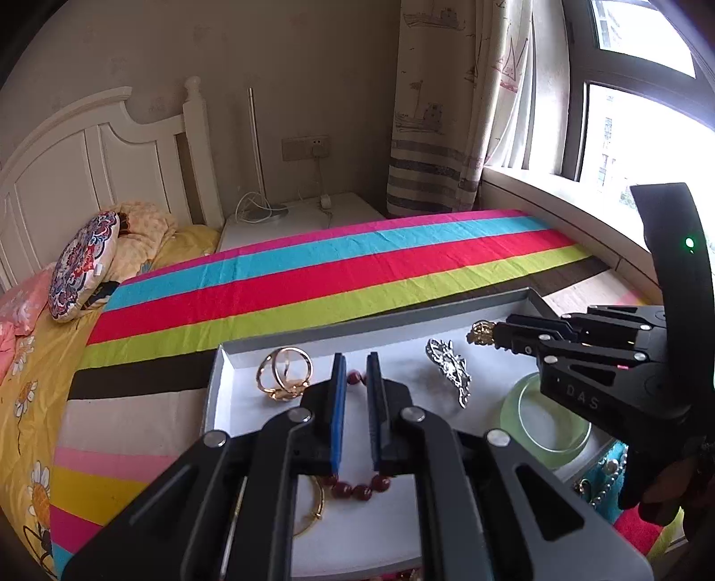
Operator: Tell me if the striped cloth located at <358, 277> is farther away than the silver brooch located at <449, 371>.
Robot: Yes.
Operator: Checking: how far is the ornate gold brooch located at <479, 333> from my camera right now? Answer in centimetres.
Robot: ~20.3 cm.
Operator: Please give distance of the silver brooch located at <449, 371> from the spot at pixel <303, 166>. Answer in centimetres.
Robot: ~96.4 cm.
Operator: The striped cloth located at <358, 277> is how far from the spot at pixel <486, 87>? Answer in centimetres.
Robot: ~53.5 cm.
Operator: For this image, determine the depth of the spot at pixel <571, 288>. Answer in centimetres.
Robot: ~29.0 cm.
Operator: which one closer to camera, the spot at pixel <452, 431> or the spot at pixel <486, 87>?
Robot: The spot at pixel <452, 431>.
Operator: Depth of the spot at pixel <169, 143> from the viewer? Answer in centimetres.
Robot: ~68.5 cm.
